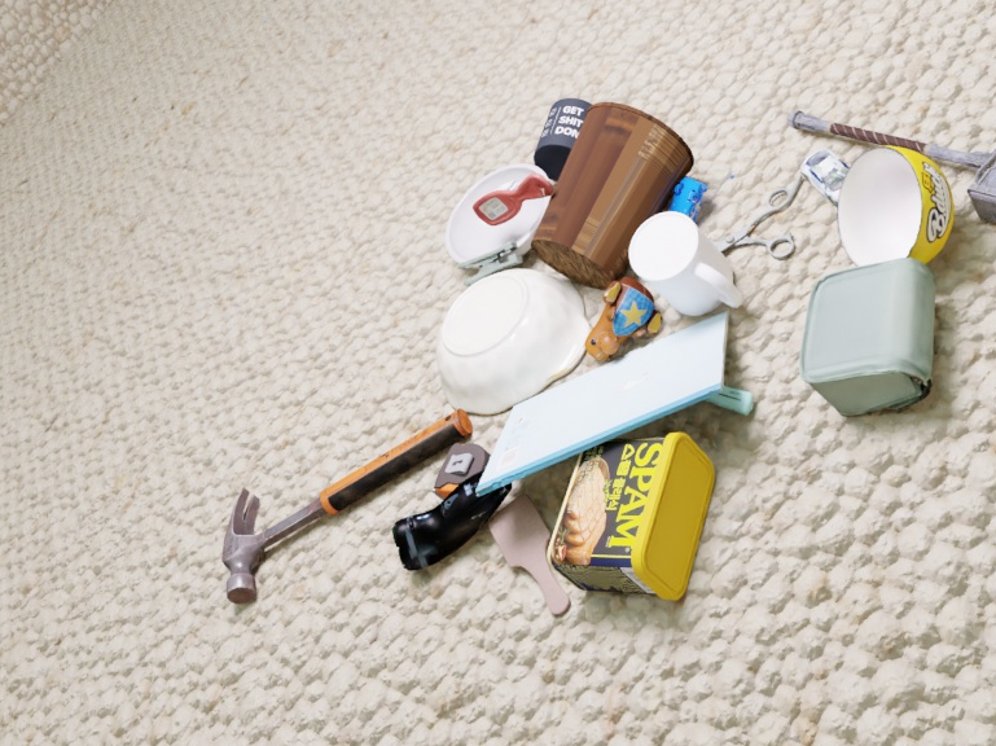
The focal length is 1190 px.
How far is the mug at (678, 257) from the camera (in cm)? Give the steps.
Opposite edges: (653, 215), (734, 308)
Physical size parallel to the image plane ≈ 12.1 cm
Size in pixels = √((734 − 653)² + (308 − 215)²) = 123 px
Distance = focal length × physical size ÷ size in pixels = 1190 × 12.1 ÷ 123 = 117.1 cm
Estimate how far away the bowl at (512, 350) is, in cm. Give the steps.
Opposite edges: (437, 334), (587, 334)
Physical size parallel to the image plane ≈ 16.4 cm
Size in pixels = 587 − 437 = 150 px
Distance = focal length × physical size ÷ size in pixels = 1190 × 16.4 ÷ 150 = 130.1 cm
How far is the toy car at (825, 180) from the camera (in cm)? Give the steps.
Opposite edges: (803, 161), (840, 194)
Physical size parallel to the image plane ≈ 5.0 cm
Size in pixels = √((840 − 803)² + (194 − 161)²) = 50 px
Distance = focal length × physical size ÷ size in pixels = 1190 × 5.0 ÷ 50 = 119.0 cm
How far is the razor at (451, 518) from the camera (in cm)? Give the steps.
Opposite edges: (398, 553), (510, 487)
Physical size parallel to the image plane ≈ 12.7 cm
Size in pixels = √((510 − 398)² + (553 − 487)²) = 130 px
Distance = focal length × physical size ÷ size in pixels = 1190 × 12.7 ÷ 130 = 116.3 cm
